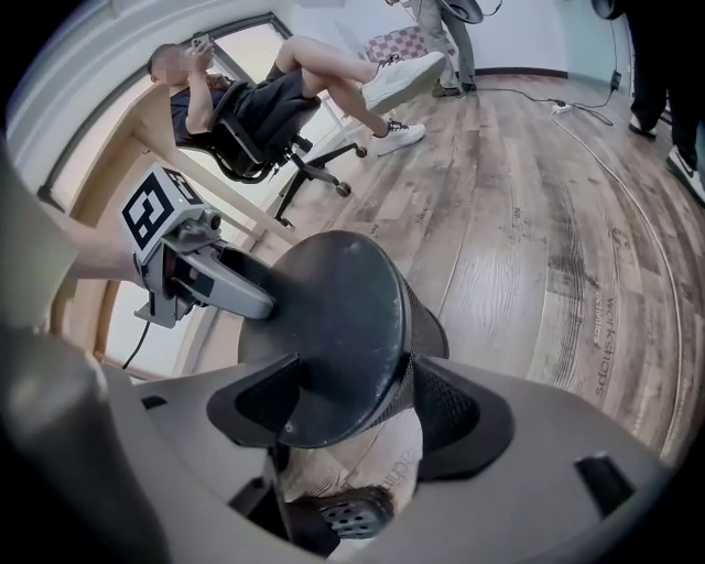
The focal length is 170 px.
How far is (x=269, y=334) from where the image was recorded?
120mm

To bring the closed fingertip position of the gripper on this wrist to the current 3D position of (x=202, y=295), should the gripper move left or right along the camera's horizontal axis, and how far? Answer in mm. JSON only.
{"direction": "left", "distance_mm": 132}

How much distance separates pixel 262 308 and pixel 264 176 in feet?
3.309

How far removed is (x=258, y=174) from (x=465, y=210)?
1018 mm

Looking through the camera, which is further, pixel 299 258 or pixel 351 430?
pixel 299 258

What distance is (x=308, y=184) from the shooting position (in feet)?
3.613

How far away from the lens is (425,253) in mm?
392

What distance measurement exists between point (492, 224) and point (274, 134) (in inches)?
31.98

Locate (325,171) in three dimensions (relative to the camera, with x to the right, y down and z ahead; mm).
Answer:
(-196, -773, 1058)

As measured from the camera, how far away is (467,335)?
26.9 cm

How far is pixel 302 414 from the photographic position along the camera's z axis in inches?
3.32

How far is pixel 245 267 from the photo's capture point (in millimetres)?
199

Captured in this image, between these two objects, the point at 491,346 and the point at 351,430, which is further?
the point at 491,346

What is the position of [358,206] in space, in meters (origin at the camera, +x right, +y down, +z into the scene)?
(0.022, -0.293, 0.634)

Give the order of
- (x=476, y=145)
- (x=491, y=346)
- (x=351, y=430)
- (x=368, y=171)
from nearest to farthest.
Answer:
(x=351, y=430) < (x=491, y=346) < (x=476, y=145) < (x=368, y=171)

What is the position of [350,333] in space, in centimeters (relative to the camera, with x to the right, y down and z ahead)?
(-0.1, 3.4, 10.3)

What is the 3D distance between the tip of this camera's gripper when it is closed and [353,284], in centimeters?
5.0

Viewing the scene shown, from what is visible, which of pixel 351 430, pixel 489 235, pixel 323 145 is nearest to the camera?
pixel 351 430

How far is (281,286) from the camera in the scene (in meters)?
0.132

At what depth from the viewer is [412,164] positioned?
1.943 feet

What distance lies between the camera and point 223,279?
12.4 centimetres

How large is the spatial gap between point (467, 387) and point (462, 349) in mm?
286

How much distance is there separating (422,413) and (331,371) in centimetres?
5.9

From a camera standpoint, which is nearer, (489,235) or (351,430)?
(351,430)

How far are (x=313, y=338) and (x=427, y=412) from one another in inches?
3.02

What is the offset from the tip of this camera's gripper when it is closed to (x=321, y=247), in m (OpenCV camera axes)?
(-0.018, -0.079, 0.024)

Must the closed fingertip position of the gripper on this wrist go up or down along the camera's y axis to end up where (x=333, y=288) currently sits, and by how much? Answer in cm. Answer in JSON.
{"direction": "up", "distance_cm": 4.7}
